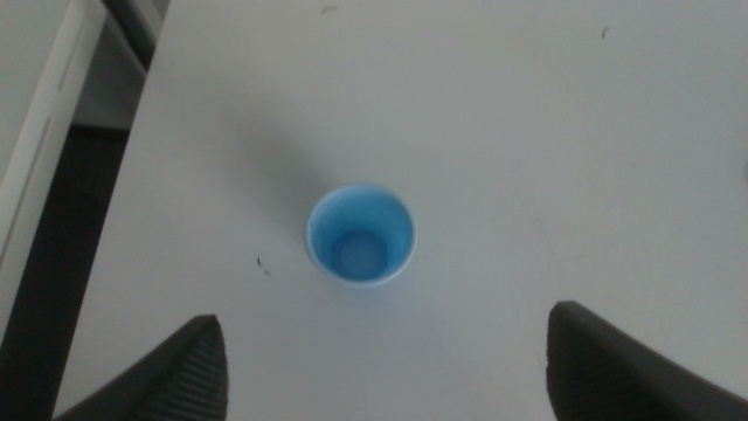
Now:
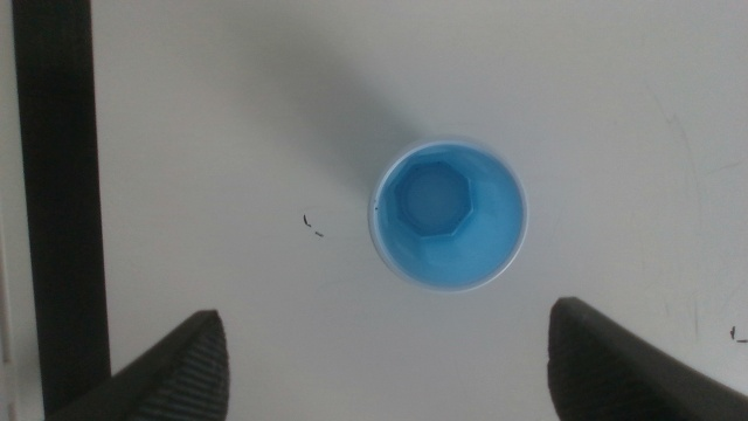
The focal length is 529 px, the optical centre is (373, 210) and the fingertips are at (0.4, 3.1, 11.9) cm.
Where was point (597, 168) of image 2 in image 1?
[482, 247]
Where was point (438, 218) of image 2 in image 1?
[362, 270]
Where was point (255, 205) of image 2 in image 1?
[221, 246]
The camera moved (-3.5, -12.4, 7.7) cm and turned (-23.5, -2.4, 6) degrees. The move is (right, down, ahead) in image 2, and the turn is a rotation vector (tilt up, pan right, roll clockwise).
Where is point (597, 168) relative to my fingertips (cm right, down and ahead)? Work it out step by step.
In image 1: (482, 247)
Lens distortion: small
With the camera's turn undone = (482, 247) rotated by (23.5, 2.4, -6) degrees = (505, 8)
Shift in y = 8 - 168 = -160 px
Pixels from centre = 8 - 210 = -202 px
Depth = (focal length · move down - pixels from centre · move ahead) / shift = (529 · (-12.4) - (-202) · 7.7) / (-160) = (-6559.6 - (-1555.4)) / (-160) = -5004.2 / (-160) = 31.3 cm
Right of the camera = (x - centre x) · depth / focal length = (597 - 373) · 31.3 / 529 = 13.3 cm
Down from the camera = (y - centre y) · depth / focal length = (168 - 210) · 31.3 / 529 = -2.5 cm
Offset = (right, down, depth) - fingertips = (13.3, -2.5, 31.3) - (0.4, 3.1, 11.9) = (12.9, -5.6, 19.4) cm
Between the fingers? no
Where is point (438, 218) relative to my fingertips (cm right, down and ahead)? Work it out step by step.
In image 1: (362, 270)
Lens distortion: small
With the camera's turn undone = (362, 270) rotated by (23.5, 2.4, -6) degrees = (379, 48)
Shift in y = 48 - 218 = -170 px
Pixels from centre = 48 - 210 = -162 px
Depth = (focal length · move down - pixels from centre · move ahead) / shift = (529 · (-12.4) - (-162) · 7.7) / (-170) = (-6559.6 - (-1247.4)) / (-170) = -5312.2 / (-170) = 31.2 cm
Right of the camera = (x - centre x) · depth / focal length = (438 - 373) · 31.2 / 529 = 3.8 cm
Down from the camera = (y - centre y) · depth / focal length = (218 - 210) · 31.2 / 529 = 0.5 cm
Offset = (right, down, depth) - fingertips = (3.8, 0.5, 31.2) - (0.4, 3.1, 11.9) = (3.4, -2.6, 19.3) cm
Between the fingers? no
